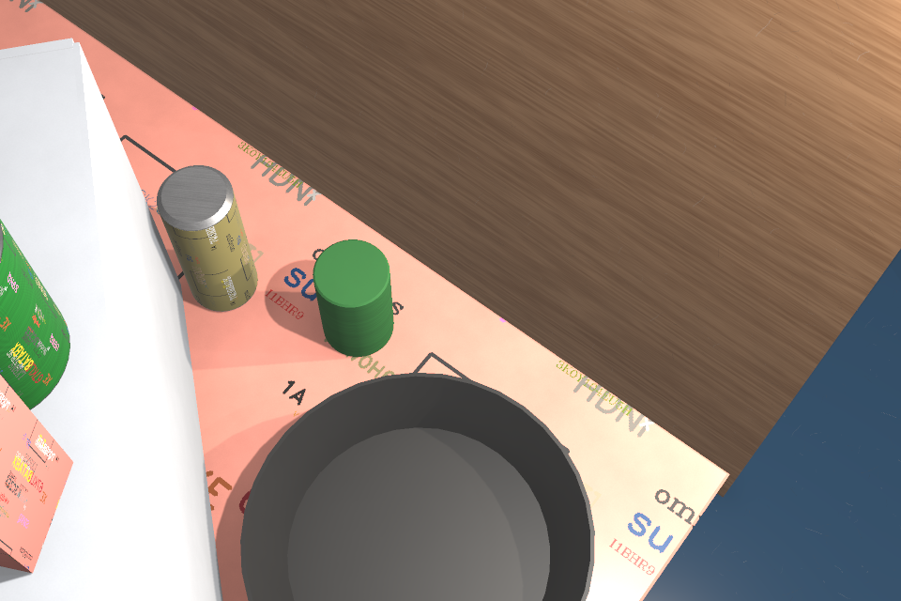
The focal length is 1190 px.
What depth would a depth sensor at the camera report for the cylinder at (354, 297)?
83.8 centimeters
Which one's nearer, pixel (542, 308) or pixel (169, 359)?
pixel (169, 359)
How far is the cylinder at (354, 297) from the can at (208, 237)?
10.9 centimeters
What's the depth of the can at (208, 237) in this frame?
82.4 centimeters
